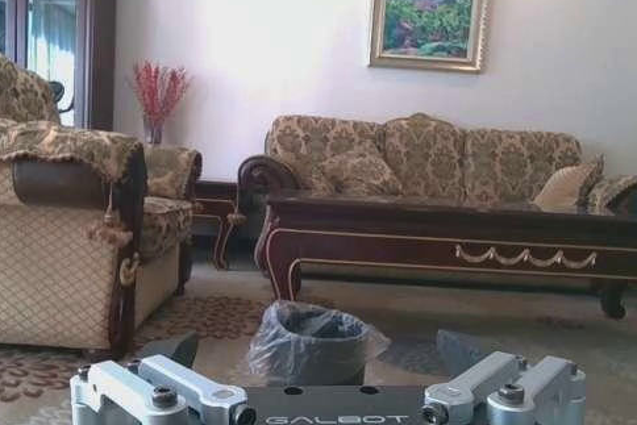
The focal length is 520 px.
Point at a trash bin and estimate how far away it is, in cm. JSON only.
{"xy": [307, 344], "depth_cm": 104.9}
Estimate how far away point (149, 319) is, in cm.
197.2
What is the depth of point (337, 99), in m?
3.680
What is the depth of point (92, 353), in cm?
150.2
